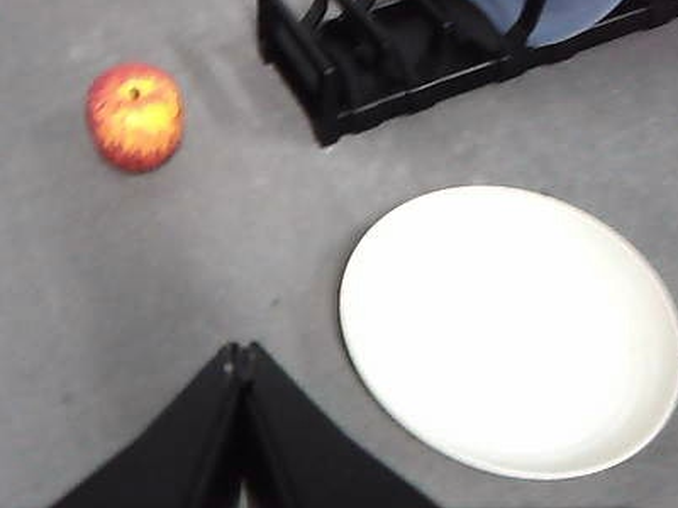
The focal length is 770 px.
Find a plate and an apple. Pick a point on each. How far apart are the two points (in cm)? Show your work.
Plate: at (512, 331), depth ≈ 48.1 cm
Apple: at (133, 102), depth ≈ 53.9 cm
Offset across the image ≈ 28.8 cm
Depth offset = 53.9 − 48.1 = 5.8 cm
Straight-line distance = √(offset across the image² + depth offset²) = √(28.8² + 5.8²) = 29.4 cm
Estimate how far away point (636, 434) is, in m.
0.432
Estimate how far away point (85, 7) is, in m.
0.704
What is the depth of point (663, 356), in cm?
45.8
